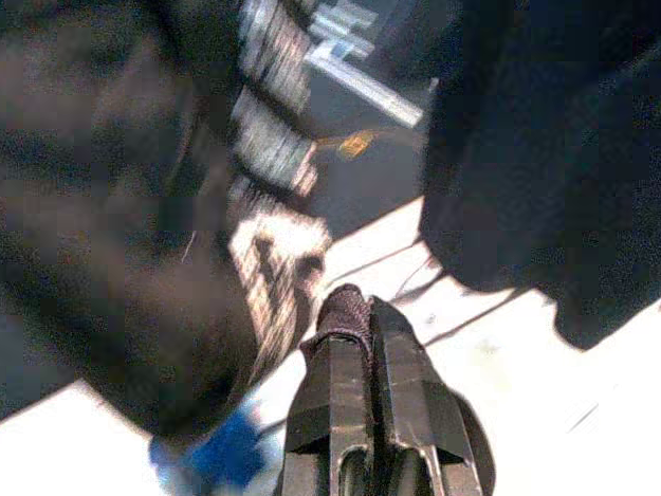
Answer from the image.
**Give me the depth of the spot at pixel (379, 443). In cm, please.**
I'd say 6.9 cm.

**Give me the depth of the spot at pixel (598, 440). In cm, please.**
I'd say 73.7 cm.

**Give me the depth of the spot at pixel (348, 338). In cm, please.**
I'd say 8.4 cm.

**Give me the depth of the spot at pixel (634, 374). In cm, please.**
I'd say 78.9 cm.

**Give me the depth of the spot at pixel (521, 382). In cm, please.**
I'd say 79.2 cm.

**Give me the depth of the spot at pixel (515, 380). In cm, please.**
I'd say 79.4 cm.

